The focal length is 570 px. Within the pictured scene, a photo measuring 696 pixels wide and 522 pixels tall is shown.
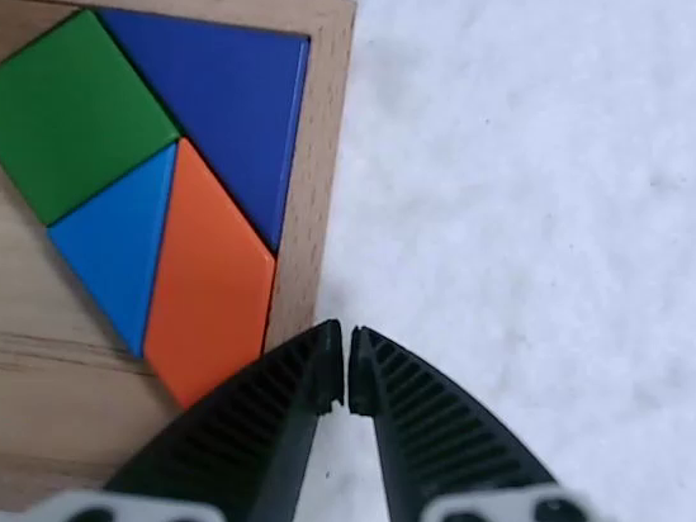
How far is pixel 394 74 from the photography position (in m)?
0.14

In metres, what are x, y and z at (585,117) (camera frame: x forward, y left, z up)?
(0.144, -0.060, 0.037)

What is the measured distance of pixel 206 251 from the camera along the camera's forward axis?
0.441 feet

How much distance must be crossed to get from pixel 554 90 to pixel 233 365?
10.5 centimetres

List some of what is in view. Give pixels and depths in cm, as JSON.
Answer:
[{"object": "orange parallelogram", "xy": [208, 281], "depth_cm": 13.4}, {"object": "dark blue triangle", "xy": [223, 108], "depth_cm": 13.6}]

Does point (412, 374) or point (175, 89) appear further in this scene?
point (175, 89)

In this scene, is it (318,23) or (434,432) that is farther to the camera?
(318,23)

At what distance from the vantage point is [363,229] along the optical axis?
142 millimetres

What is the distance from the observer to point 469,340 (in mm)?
141

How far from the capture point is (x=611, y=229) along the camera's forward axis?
0.468 ft

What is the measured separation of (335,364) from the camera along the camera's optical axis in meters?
0.12

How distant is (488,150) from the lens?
0.14 metres

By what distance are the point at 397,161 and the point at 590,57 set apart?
2.23 inches

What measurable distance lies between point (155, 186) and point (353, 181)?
1.84 inches

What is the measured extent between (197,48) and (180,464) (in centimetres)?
9.5

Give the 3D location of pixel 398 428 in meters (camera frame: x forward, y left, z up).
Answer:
(0.095, -0.008, -0.028)

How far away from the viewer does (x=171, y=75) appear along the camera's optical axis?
13.6 centimetres

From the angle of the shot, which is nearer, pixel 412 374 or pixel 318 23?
pixel 412 374
